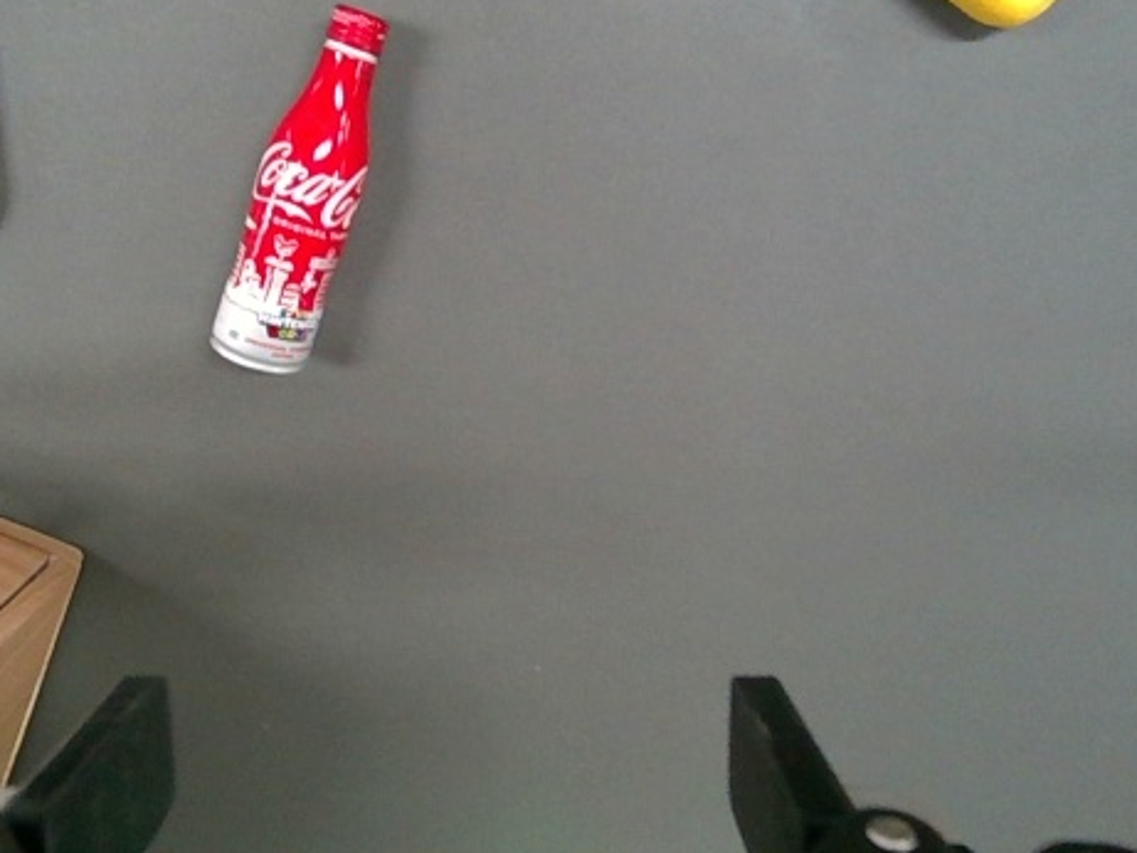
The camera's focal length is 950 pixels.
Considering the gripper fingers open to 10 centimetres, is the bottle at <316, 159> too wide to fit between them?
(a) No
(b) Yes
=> a
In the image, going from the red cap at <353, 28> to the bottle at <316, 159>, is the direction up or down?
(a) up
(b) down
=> b
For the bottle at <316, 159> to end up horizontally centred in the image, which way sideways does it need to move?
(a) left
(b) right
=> b
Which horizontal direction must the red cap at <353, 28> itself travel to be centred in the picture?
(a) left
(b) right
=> b
